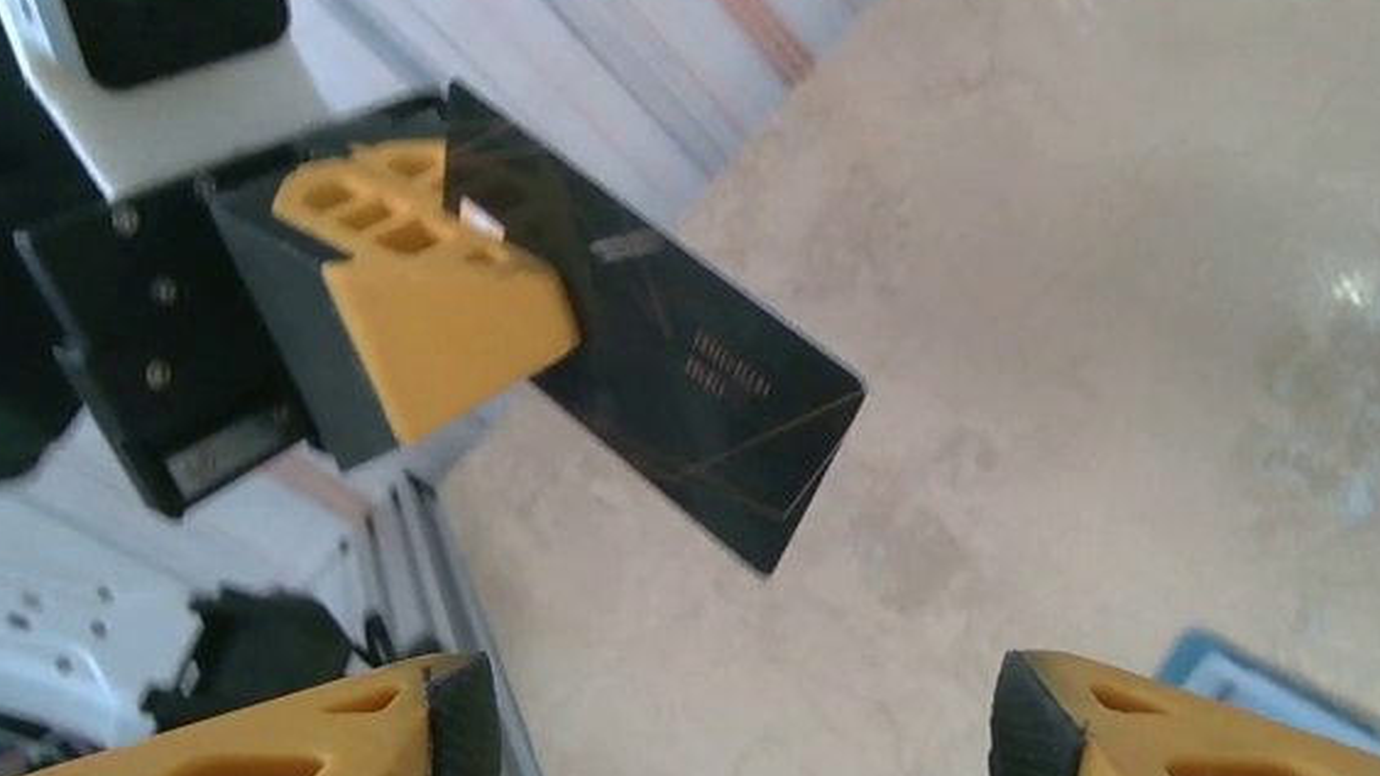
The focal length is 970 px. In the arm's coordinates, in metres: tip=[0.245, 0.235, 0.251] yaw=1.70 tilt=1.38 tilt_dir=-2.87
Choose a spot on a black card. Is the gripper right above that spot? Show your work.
Black card: pixel (696, 380)
Going straight down, the gripper lands: below the picture
Gap right in the picture: about -0.017 m
Gap up in the picture: about 0.064 m
Picture right, in the arm's axes = (cos(yaw), sin(yaw)) = (cos(1.70), sin(1.70)) = (-0.129, 0.992)
Picture up, in the arm's axes = (-sin(yaw), cos(yaw)) = (-0.992, -0.129)
Move = gap right * picture right + gap up * picture up = -0.017 * (-0.129, 0.992) + 0.064 * (-0.992, -0.129) = (-0.061, -0.025) m
Goal = tip + move = (0.245, 0.235) + (-0.061, -0.025) = (0.184, 0.210) m
Distance to move = sqrt((-0.061)^2 + (-0.025)^2) = 0.066 m
Lined up (within 0.02 m)? 0.066 >= 0.02, so no
